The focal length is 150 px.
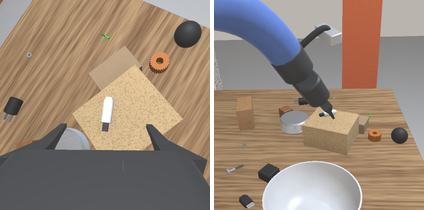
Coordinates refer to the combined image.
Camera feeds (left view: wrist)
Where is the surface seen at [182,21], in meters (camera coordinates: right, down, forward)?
(0.147, -0.158, 0.280)

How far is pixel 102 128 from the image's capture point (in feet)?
0.685

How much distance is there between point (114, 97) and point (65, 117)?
4.98 inches

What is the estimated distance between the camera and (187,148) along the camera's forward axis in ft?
0.807

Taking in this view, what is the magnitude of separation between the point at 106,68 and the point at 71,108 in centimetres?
10.5

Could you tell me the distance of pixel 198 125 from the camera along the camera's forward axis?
247mm

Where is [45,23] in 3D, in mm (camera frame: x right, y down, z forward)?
(-133, -181, 349)

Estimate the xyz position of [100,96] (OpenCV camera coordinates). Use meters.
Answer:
(-0.006, -0.012, 0.227)

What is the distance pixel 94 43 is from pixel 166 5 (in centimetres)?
115.9

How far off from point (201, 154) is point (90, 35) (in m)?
0.305

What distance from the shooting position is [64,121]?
11.91 inches

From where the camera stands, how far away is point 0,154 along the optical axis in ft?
1.060

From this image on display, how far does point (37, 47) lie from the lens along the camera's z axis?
1.126ft

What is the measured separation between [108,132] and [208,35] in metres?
0.252

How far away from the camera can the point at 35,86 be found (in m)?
0.329

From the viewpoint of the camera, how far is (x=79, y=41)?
0.323 m

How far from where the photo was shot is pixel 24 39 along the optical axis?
1.164 feet
